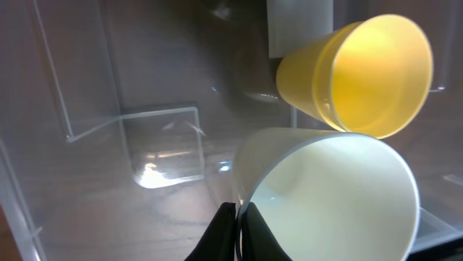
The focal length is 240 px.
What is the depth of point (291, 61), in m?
0.205
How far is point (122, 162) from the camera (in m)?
0.222
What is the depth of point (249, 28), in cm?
21.8
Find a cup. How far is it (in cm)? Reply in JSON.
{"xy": [354, 79], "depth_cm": 19.9}
